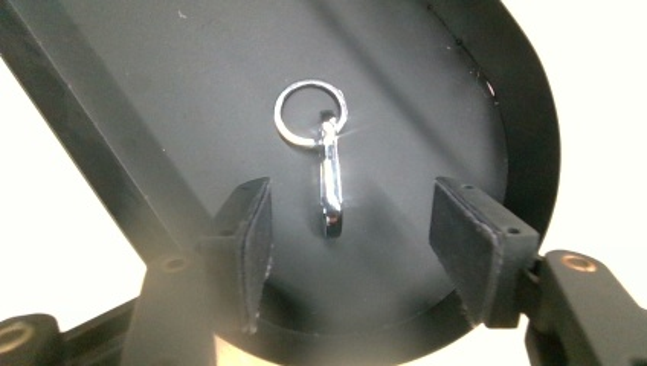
[INFO] estimated 3D distance, the spot at (502,101) to the spot at (356,119): 6.3 cm
[INFO] the spot at (87,330) ↔ the spot at (193,160) distance: 8.4 cm
[INFO] the spot at (356,119) observed depth: 14.2 cm
[INFO] distance camera to the spot at (280,317): 13.1 cm
